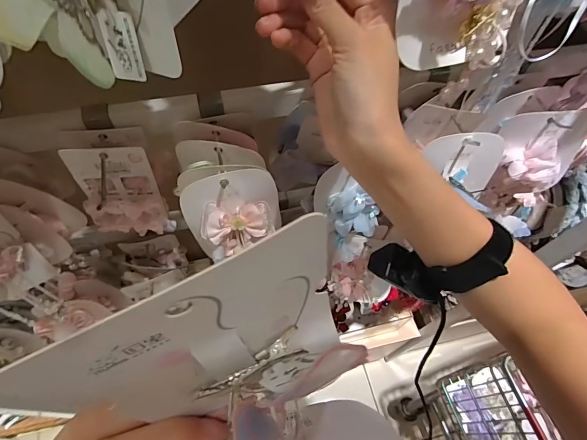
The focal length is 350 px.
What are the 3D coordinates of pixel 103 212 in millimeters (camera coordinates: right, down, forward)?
(-188, -7, 345)

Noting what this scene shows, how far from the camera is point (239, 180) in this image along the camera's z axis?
299 millimetres

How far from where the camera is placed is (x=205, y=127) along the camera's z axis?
1.058ft

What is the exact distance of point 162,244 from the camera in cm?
47.8

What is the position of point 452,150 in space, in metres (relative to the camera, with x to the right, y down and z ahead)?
(0.152, -0.066, 0.343)

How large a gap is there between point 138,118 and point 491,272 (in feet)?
1.031

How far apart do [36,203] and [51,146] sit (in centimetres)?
5.4

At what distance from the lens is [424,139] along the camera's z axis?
0.377 metres

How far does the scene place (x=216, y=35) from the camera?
1.036 feet

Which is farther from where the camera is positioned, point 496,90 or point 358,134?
point 496,90

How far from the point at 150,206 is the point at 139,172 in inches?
1.35

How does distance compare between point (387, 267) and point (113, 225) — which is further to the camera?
point (113, 225)

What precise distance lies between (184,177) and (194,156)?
0.106ft

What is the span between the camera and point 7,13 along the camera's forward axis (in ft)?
0.413

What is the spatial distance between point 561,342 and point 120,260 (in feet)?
1.604

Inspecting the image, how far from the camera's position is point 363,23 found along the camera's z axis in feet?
0.739

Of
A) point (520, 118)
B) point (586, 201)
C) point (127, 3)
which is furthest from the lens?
point (586, 201)

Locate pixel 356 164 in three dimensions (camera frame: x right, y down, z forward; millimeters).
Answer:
(42, -37, 237)

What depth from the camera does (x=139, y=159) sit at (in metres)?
0.312

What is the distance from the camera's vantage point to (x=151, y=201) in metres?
0.341

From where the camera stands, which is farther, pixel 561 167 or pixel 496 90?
pixel 561 167

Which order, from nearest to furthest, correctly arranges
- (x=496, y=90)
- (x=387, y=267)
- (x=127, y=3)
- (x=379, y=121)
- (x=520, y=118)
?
(x=127, y=3), (x=379, y=121), (x=387, y=267), (x=496, y=90), (x=520, y=118)

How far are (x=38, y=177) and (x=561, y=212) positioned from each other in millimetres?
766
